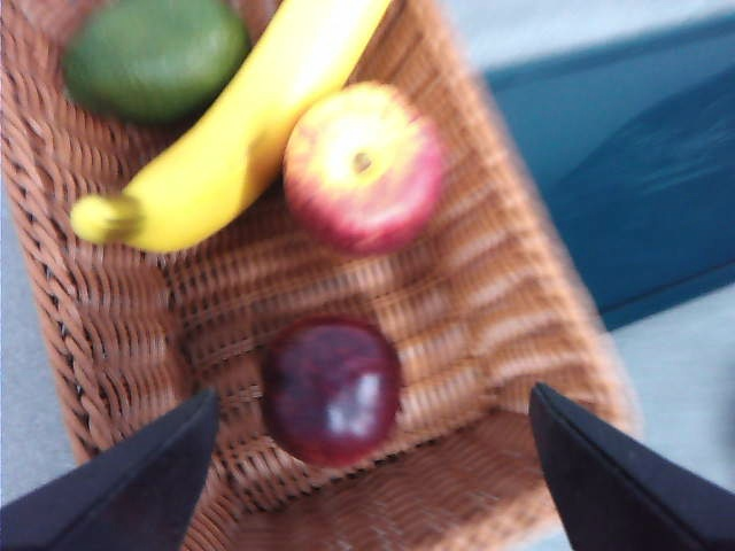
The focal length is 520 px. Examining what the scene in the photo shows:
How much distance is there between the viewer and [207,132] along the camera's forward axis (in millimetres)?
233

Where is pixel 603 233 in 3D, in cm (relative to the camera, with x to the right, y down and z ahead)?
(13.0, -2.5, 30.1)

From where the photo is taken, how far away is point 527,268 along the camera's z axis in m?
0.227

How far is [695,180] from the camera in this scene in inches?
12.56

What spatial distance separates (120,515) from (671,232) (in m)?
0.315

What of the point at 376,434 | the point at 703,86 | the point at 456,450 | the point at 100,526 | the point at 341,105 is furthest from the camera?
the point at 703,86

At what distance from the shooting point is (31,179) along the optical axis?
0.675 feet

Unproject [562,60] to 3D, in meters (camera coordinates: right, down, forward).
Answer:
(0.118, -0.137, 0.333)

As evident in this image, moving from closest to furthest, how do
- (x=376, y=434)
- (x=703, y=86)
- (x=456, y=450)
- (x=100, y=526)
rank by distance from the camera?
(x=100, y=526), (x=376, y=434), (x=456, y=450), (x=703, y=86)

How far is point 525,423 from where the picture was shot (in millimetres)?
231

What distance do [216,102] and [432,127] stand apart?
103mm

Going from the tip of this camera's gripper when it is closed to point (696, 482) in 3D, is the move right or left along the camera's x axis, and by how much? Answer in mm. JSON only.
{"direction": "right", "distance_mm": 48}

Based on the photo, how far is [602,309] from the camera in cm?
28.7

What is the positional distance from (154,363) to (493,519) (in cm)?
15.1

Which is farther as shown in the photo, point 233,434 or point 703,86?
point 703,86

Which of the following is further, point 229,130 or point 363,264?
point 363,264

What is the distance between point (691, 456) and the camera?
274 millimetres

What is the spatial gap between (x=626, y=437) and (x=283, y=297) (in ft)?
0.628

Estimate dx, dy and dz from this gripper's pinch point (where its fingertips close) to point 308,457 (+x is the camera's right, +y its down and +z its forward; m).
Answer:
(-0.026, 0.039, 0.074)

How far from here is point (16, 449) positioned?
0.235 meters

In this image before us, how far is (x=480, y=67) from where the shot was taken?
0.325m

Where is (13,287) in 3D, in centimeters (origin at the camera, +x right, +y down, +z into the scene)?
(-17.6, 0.5, 25.4)

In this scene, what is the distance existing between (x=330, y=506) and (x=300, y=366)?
74mm

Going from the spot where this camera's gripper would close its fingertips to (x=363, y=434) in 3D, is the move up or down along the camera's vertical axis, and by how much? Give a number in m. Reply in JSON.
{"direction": "down", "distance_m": 0.029}

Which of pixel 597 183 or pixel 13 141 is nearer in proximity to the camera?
pixel 13 141

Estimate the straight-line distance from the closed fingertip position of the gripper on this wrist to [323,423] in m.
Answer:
0.075
